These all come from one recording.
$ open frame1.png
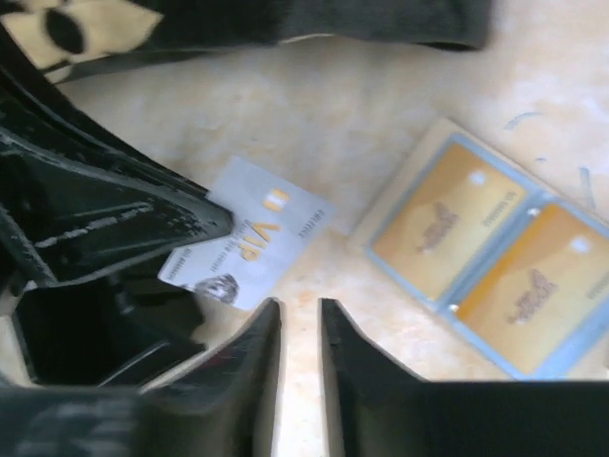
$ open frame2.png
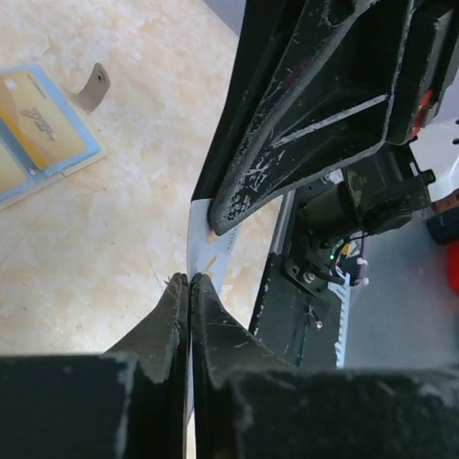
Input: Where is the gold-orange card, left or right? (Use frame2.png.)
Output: Left
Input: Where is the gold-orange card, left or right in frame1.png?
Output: Right
